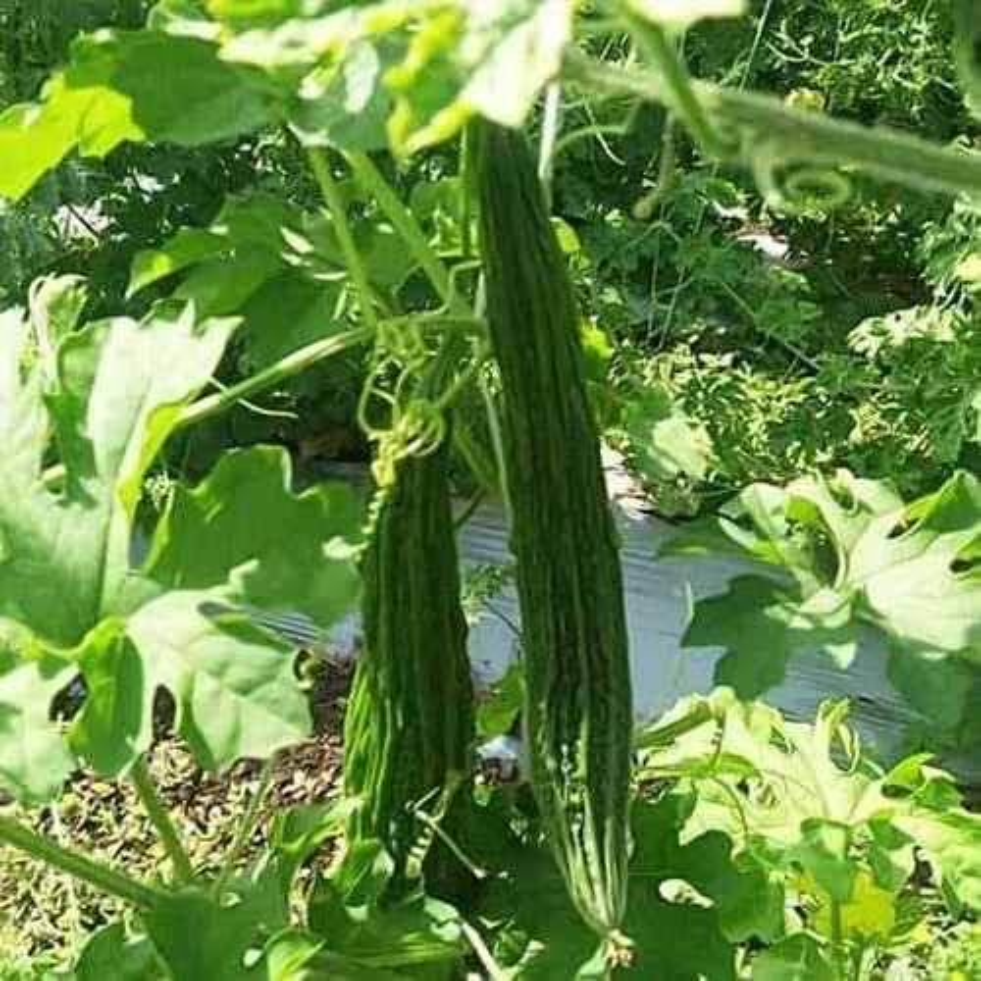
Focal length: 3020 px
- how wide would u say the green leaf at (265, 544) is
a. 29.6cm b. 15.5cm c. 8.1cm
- c
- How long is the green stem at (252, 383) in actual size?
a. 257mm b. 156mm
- b
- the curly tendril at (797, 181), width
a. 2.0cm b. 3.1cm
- a
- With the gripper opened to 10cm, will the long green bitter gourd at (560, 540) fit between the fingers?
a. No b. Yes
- b
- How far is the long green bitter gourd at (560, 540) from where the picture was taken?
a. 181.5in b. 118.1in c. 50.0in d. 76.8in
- c
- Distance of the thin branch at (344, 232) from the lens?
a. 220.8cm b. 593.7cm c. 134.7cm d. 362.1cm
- c
